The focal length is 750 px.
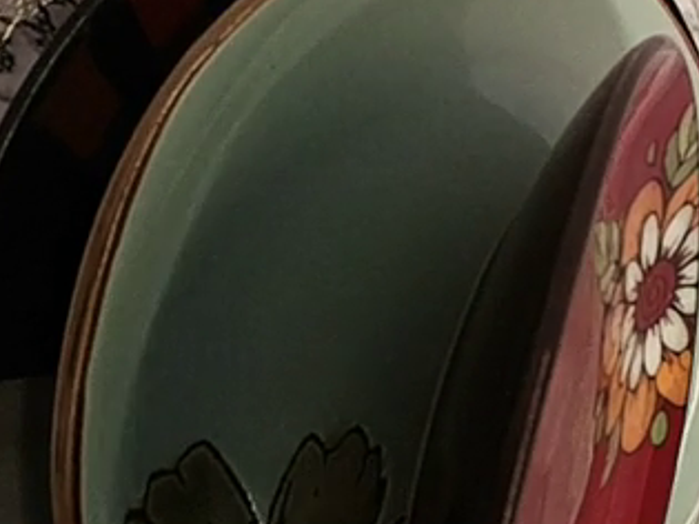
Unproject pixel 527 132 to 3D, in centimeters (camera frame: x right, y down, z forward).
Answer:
(3.4, -2.5, 14.2)

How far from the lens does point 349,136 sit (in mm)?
114

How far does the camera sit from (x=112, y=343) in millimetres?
88

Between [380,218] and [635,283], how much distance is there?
0.234 feet

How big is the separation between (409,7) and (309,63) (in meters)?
0.021

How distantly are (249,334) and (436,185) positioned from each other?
4.3 centimetres

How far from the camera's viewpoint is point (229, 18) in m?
0.092

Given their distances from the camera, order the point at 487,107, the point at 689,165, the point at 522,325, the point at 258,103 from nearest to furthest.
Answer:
the point at 522,325 → the point at 258,103 → the point at 487,107 → the point at 689,165

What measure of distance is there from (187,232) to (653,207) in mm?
105

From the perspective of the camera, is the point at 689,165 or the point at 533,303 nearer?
the point at 533,303

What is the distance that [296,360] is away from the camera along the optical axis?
0.396 feet

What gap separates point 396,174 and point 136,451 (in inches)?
2.40

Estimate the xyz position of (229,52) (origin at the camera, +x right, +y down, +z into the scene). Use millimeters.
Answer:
(-16, -27, 92)

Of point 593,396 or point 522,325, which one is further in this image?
point 593,396

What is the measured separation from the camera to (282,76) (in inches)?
3.99

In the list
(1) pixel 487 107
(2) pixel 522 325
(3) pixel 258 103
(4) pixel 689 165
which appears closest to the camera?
(2) pixel 522 325

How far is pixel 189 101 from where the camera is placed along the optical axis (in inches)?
3.56

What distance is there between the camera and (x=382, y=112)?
11.7cm

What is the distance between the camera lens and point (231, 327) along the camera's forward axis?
0.359 feet

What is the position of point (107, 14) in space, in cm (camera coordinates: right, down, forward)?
(-3.0, -3.0, 8.6)

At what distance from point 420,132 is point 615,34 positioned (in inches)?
2.30

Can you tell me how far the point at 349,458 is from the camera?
0.131 m

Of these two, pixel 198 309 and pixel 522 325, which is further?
pixel 198 309
